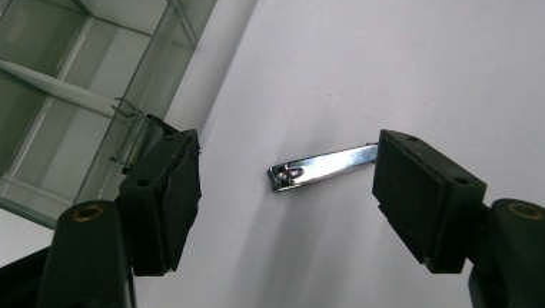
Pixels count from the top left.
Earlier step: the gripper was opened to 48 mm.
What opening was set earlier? 48 mm
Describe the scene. A shiny metal nail clipper lies on a plain white surface, between two black gripper fingers. At the upper left is part of a clear, see-through container with dividers.
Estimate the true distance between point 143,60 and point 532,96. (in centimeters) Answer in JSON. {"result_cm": 18.2}
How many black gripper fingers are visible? Two
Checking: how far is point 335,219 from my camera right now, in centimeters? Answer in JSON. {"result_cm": 14.4}
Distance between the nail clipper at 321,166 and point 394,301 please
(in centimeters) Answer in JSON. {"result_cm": 6.7}
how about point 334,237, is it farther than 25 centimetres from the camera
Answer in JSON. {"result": false}
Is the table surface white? Yes, it is.
